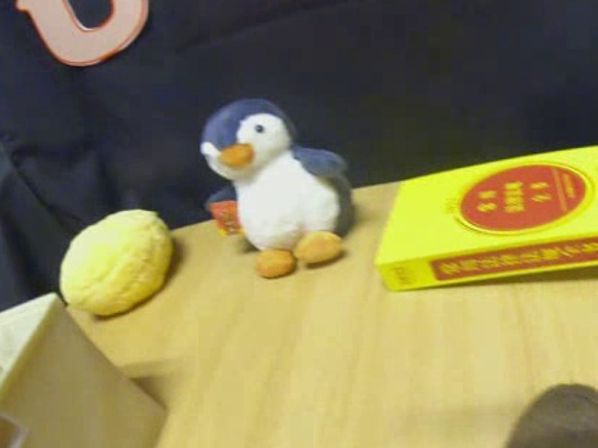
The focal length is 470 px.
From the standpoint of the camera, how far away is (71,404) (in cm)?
31.7

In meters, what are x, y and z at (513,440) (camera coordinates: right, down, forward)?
(0.118, 0.134, 0.214)

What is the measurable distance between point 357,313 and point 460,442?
0.625 feet

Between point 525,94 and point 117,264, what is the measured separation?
1.938ft

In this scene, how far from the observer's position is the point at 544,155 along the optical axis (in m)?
0.48

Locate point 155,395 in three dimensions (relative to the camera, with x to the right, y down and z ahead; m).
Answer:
(-0.156, 0.191, 0.445)

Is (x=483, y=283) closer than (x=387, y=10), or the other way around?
(x=483, y=283)

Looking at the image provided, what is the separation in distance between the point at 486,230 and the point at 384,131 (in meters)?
0.34

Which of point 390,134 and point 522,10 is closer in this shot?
point 522,10

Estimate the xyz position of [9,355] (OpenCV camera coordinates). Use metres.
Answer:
(-0.316, 0.127, 0.418)

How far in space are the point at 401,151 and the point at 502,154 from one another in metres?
0.15

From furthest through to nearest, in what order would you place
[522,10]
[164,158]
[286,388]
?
[164,158] > [522,10] > [286,388]

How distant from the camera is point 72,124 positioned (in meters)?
0.94

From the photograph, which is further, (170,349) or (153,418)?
(170,349)

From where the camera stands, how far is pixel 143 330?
574mm

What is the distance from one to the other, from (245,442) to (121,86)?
0.77m

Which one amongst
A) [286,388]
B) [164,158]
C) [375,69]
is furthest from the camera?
[164,158]

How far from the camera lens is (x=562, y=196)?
0.39 m

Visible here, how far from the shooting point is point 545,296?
1.196 ft

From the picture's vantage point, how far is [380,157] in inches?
28.59

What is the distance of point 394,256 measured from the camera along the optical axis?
1.422 feet

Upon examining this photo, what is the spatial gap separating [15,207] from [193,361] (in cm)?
79.6

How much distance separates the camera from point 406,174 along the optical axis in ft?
2.38
